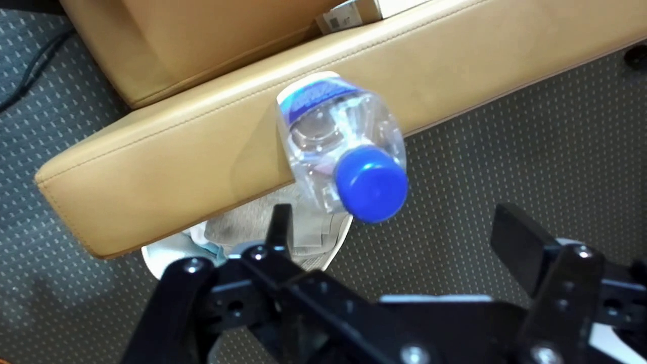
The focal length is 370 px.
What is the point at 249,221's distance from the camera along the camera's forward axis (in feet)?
2.450

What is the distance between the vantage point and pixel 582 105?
40.50 inches

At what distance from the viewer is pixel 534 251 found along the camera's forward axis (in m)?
0.130

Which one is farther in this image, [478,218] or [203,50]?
[478,218]

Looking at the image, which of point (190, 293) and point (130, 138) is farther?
point (130, 138)

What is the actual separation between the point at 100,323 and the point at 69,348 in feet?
0.424

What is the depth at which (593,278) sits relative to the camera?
0.100m

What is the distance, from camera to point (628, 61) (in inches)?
39.40

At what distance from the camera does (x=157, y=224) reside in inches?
12.73

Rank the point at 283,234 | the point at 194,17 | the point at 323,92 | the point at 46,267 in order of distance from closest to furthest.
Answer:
the point at 283,234, the point at 323,92, the point at 194,17, the point at 46,267

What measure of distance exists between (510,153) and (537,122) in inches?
4.26

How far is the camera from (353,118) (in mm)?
189

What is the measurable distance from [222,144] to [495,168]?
3.035 ft

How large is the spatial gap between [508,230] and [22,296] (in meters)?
1.337

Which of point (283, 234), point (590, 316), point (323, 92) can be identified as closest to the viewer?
point (590, 316)

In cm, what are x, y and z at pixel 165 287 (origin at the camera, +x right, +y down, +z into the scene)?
(-4.3, 2.8, 9.9)

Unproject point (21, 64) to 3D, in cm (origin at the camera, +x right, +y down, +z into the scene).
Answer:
(-73.4, -28.4, 89.6)

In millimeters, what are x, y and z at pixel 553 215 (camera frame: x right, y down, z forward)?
(685, 98, 1117)

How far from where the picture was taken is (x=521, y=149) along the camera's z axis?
104.0cm

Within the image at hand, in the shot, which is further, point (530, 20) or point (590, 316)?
point (530, 20)

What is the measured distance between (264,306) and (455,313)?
0.057 meters

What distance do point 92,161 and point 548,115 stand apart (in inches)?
42.94

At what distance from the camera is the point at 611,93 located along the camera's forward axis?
1.031m
